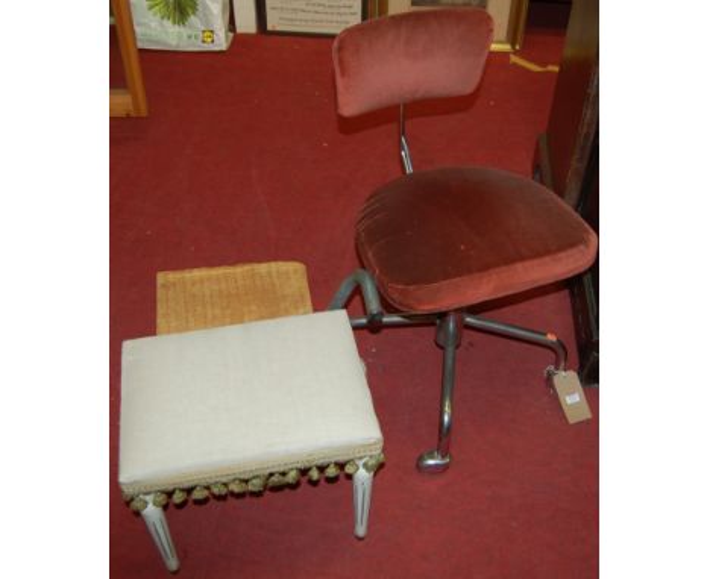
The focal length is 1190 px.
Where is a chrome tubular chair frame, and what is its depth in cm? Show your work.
Position in the image: (446, 343)
Endpoints: (340, 285), (549, 373)
Apparent size = sqrt((549 - 340)^2 + (373 - 285)^2) = 227 px
Real size ≈ 46.3 cm
Distance from the camera = focal length * real size / apparent size = 1190 * 46.3 / 227 = 242.7 cm
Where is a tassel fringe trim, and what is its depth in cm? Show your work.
Position in the image: (251, 484)
Endpoints: (129, 505), (381, 463)
Apparent size = sqrt((381 - 129)^2 + (505 - 463)^2) = 255 px
Real size ≈ 42.9 cm
Distance from the camera = focal length * real size / apparent size = 1190 * 42.9 / 255 = 200.2 cm
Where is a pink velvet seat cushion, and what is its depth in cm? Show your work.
Position in the image: (469, 237)
Endpoints: (357, 240), (593, 234)
Apparent size = sqrt((593 - 357)^2 + (240 - 234)^2) = 236 px
Real size ≈ 44.1 cm
Distance from the camera = focal length * real size / apparent size = 1190 * 44.1 / 236 = 222.4 cm
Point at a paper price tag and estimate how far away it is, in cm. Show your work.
Position in the image: (571, 396)
Endpoints: (560, 372), (581, 420)
Apparent size = sqrt((581 - 560)^2 + (420 - 372)^2) = 52 px
Real size ≈ 11.2 cm
Distance from the camera = focal length * real size / apparent size = 1190 * 11.2 / 52 = 256.3 cm
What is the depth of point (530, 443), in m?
2.458
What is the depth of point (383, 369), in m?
2.596
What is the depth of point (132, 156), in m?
3.183
